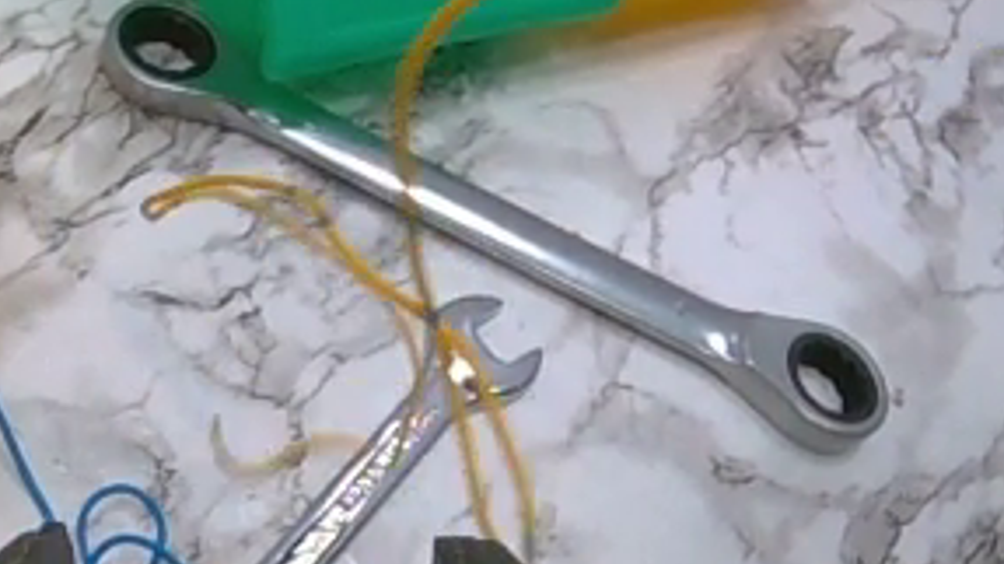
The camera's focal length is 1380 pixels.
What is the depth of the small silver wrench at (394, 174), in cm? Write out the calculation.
Real size ≈ 23.0 cm
Endpoints: (110, 32), (883, 419)
Size in the image = √((883 − 110)² + (419 − 32)²) = 864 px
Distance from the camera = focal length × real size ÷ size in the image = 1380 × 23.0 ÷ 864 = 36.7 cm
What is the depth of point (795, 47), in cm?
46.1
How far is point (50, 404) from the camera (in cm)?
30.6
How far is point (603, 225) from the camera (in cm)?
39.0
